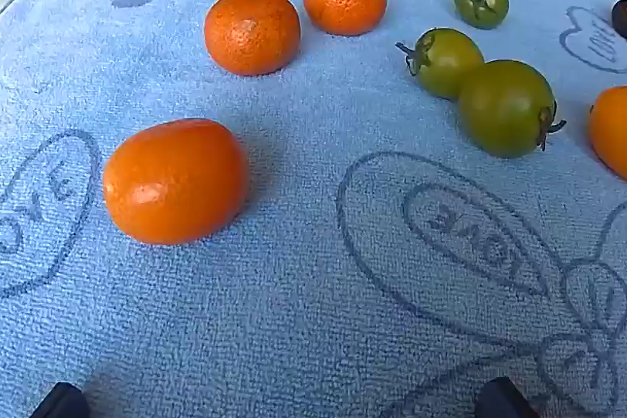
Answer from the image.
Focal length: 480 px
Dragging the orange fruit seen at x=177, y=181 to the left in the image: toward the centre or away from the centre?
away from the centre
Which side of the orange fruit seen at x=177, y=181, left or right from the camera's view, can a gripper come in from sideways with no risk of bumping the green fruit seen at x=447, y=56?
left
The green fruit seen at x=447, y=56 should sit in the middle of the final image. Adding canvas is not allowed, only trimming: which side, left or right?
left
